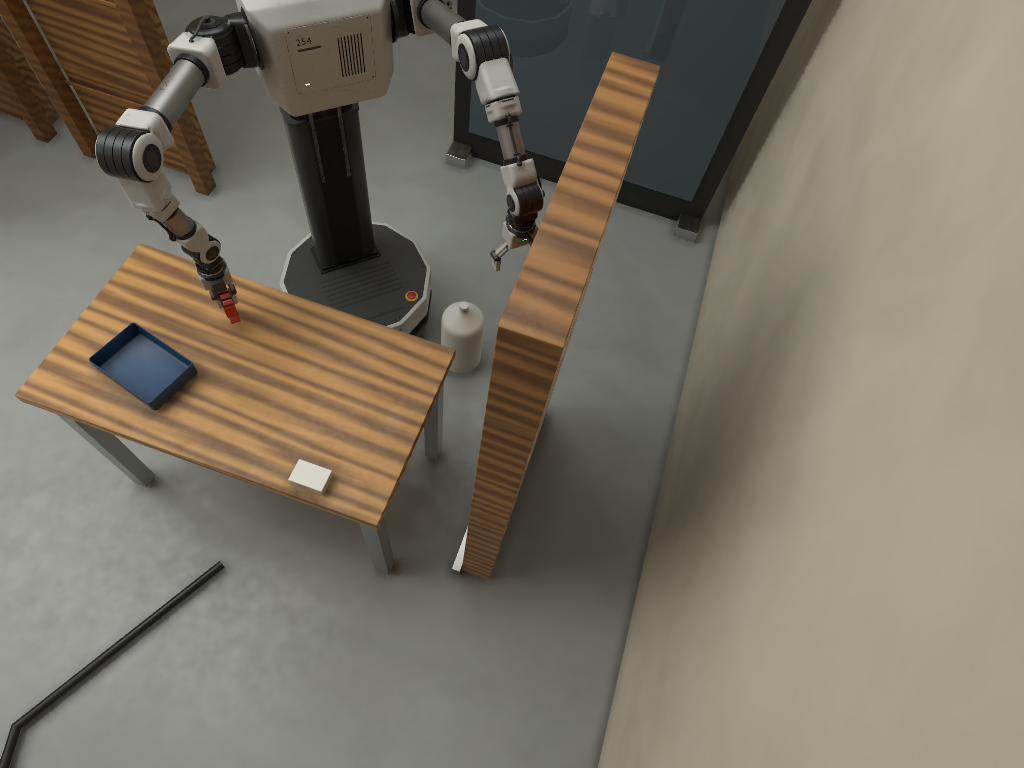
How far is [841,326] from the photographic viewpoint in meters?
1.288

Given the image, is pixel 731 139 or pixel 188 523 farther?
pixel 731 139

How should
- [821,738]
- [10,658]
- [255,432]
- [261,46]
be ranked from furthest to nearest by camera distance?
[10,658] > [255,432] > [261,46] > [821,738]

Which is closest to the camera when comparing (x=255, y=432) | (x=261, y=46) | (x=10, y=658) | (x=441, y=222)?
(x=261, y=46)

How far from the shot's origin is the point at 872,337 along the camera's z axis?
44.82 inches

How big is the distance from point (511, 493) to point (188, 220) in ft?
3.140

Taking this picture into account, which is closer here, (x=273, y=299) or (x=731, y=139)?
(x=273, y=299)

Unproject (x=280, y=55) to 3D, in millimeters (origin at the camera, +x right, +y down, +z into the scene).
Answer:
(-534, -758, 1509)

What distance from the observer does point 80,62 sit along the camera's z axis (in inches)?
102.08

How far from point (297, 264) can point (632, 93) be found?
5.366ft

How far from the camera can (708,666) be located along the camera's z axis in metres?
1.381

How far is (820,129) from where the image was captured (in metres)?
1.931

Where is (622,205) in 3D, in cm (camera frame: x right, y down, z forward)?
(53.4, -86.3, 316.5)

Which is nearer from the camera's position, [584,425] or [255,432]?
[255,432]

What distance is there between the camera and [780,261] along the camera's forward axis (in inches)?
74.02

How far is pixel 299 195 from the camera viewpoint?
9.798 feet

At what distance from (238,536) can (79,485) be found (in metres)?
0.586

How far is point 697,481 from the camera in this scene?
1.971m

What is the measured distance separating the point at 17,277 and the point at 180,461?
3.638 ft

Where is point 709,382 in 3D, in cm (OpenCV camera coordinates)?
(68.0, -0.5, 225.3)

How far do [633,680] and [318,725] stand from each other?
3.149 ft

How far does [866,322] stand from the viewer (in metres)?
1.182

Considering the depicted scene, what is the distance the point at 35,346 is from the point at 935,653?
2919 mm
